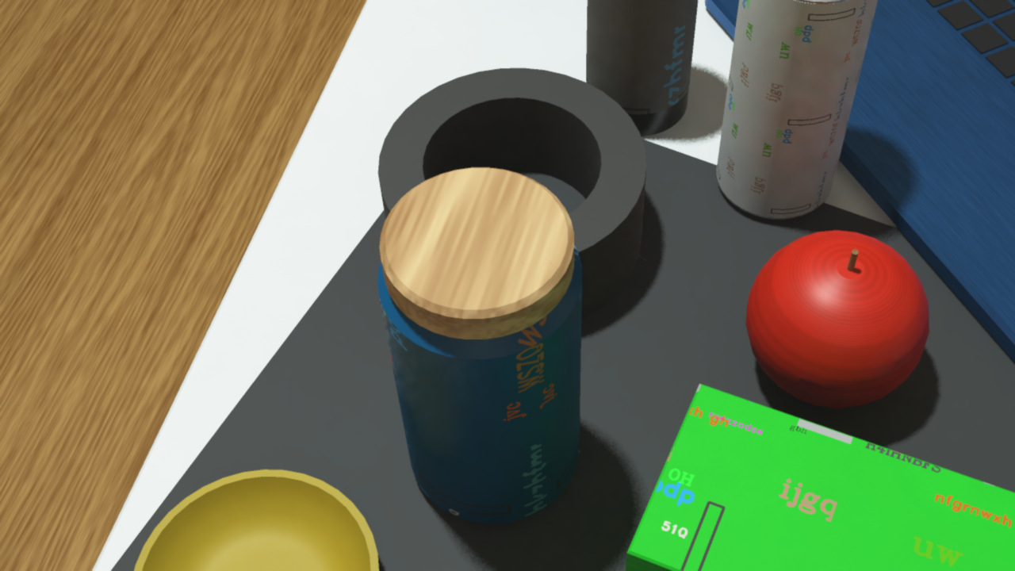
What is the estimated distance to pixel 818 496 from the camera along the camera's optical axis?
42.0 centimetres

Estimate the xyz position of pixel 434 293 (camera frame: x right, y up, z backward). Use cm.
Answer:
(-2.2, -0.2, -40.3)

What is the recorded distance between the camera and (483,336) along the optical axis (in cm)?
40.7

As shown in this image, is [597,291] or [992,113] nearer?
[597,291]

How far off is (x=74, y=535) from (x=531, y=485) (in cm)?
95.8

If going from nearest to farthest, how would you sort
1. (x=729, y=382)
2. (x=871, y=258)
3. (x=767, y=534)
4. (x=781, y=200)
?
(x=767, y=534) → (x=871, y=258) → (x=729, y=382) → (x=781, y=200)

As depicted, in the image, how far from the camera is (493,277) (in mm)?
406

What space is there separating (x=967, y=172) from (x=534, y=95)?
0.199 m

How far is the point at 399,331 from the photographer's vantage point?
0.420 metres

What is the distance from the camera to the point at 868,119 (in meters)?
0.614

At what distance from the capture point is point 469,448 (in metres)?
0.457

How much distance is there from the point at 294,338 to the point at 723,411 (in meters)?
0.207

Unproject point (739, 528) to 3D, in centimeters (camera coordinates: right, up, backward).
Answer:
(7.3, -7.7, -41.4)

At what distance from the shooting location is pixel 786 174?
1.855 feet

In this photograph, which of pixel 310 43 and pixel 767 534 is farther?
pixel 310 43

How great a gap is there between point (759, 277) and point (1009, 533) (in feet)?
0.481

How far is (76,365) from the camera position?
1440mm

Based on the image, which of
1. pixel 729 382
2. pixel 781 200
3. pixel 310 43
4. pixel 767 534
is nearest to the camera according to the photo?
pixel 767 534

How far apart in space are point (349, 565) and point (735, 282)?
8.22 inches

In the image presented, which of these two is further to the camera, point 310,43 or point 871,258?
point 310,43

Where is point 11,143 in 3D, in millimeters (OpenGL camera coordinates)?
(-623, 179, -1649)

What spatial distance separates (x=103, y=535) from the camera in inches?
51.73

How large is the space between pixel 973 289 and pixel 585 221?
168 mm
